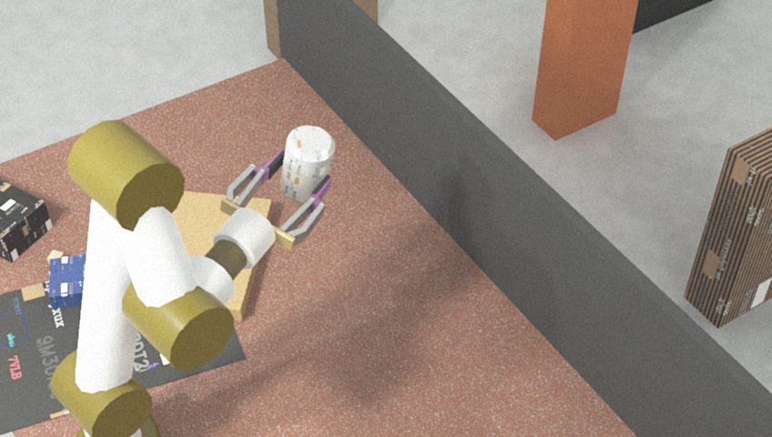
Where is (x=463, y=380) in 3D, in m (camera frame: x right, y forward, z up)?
(0.118, 1.681, -0.245)

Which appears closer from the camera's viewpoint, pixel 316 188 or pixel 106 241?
pixel 106 241

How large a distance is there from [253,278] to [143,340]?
205 millimetres

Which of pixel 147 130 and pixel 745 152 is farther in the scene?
pixel 745 152

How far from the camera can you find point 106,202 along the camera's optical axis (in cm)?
124.7

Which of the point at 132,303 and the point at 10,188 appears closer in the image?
the point at 132,303

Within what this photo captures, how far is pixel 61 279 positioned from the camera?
5.826 feet

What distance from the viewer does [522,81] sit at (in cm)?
364.1

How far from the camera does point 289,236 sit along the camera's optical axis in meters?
1.43

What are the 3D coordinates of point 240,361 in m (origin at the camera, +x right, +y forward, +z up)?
(-0.223, 1.703, -0.220)

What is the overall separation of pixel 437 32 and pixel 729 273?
1.48 metres

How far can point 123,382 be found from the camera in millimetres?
1441

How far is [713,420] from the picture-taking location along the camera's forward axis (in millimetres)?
1428

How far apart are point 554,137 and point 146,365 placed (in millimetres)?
1999

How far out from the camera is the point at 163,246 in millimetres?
1286

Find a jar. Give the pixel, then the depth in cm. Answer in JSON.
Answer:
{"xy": [305, 163], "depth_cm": 147.0}

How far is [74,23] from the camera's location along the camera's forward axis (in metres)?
3.86

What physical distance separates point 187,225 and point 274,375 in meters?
0.33
